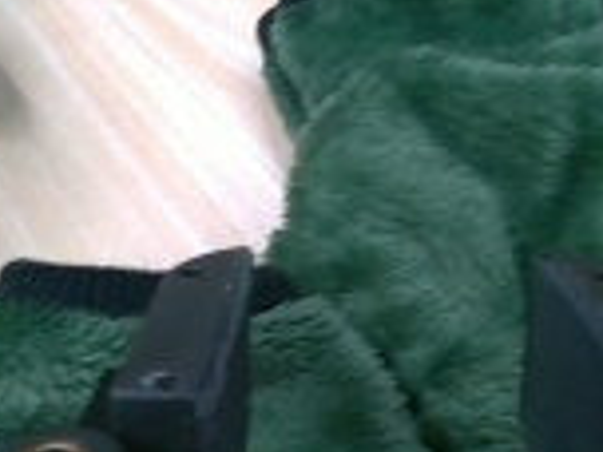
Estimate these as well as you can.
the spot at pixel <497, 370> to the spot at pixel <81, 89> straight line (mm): 148
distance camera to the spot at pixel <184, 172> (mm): 210
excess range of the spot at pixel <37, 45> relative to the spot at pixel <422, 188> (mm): 101
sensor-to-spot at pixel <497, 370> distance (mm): 130
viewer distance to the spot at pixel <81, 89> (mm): 232
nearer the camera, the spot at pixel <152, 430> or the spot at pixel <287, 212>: spot at pixel <152, 430>
